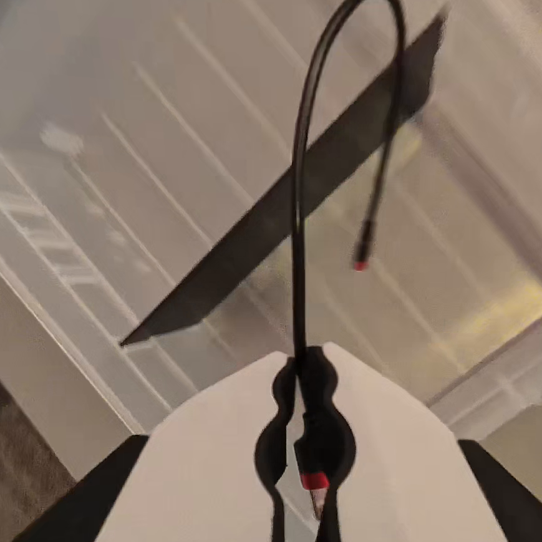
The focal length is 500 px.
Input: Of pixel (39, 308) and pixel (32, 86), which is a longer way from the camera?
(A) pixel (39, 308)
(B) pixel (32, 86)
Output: B
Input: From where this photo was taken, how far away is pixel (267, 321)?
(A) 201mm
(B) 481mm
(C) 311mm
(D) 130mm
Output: C
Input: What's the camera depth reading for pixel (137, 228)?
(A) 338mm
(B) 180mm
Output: A
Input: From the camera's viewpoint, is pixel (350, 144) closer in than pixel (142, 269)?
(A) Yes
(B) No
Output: A
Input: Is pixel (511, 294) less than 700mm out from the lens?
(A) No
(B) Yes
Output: B
